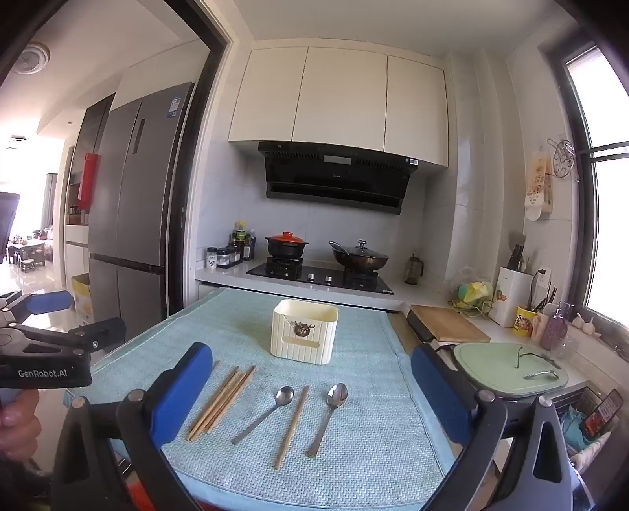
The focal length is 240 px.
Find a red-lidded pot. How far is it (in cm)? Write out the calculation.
Location: (285, 245)
Opposite edges: (268, 245), (305, 245)
Span in pixels = 305 - 268 = 37 px
Real span ≈ 20.7 cm
Depth = focal length * real span / span in pixels = 240 * 20.7 / 37 = 134.3 cm
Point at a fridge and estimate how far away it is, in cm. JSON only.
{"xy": [142, 130], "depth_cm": 98.3}
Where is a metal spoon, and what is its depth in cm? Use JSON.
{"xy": [285, 394], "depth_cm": 43.4}
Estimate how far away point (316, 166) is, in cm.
134.9
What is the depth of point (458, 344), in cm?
58.5
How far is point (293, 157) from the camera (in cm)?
131.4
